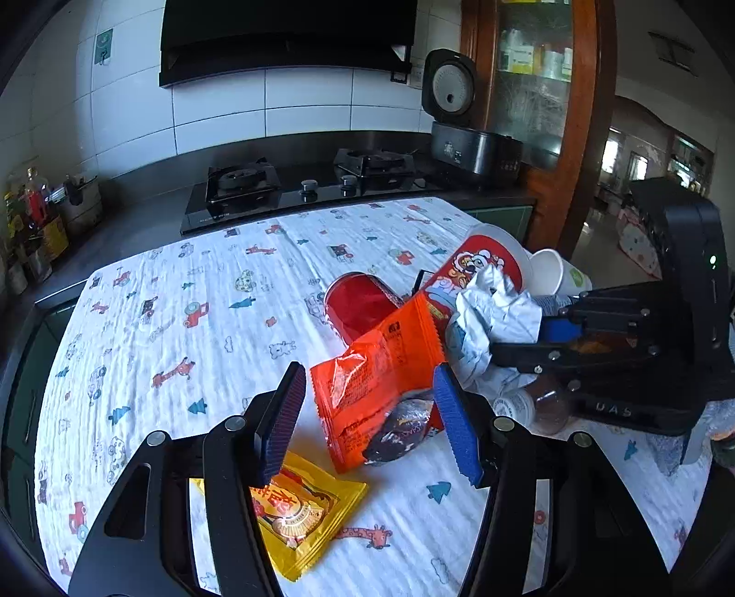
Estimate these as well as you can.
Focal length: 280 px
Q: Answer this for the image: the spot at pixel (572, 354) closer to the camera than the spot at pixel (295, 378)?
A: no
Q: Give the depth of the spot at pixel (262, 410) relative to the camera.
A: 0.082 m
Q: Could you estimate how far the spot at pixel (423, 143) is from the camera?
A: 1.113 m
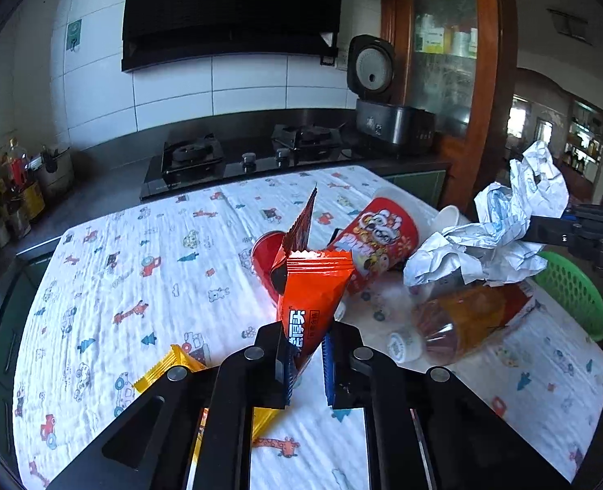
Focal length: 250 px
Q: Answer this for the image: the spot at pixel (356, 129) closer to the camera than the spot at pixel (294, 448)?
A: no
Q: Give the depth of the spot at pixel (189, 277) relative to the camera.
A: 0.295 m
Q: Could you estimate how far the spot at pixel (111, 208) is from the camera?
A: 0.484 m
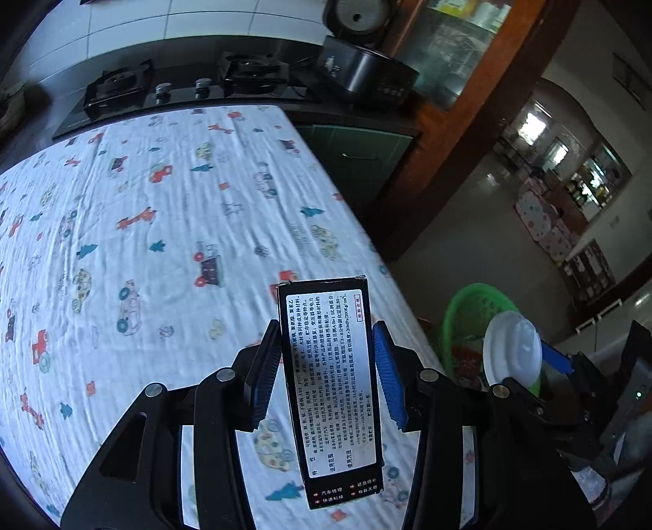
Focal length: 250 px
Q: Answer this for the image: the spot at pixel (532, 249) closer to the camera than the spot at pixel (479, 181)?
A: yes
Q: Give the depth of the spot at pixel (395, 435) relative to the camera.
A: 0.184 m
Q: Could you estimate how far the spot at pixel (329, 71) is from the camera?
A: 0.597 m
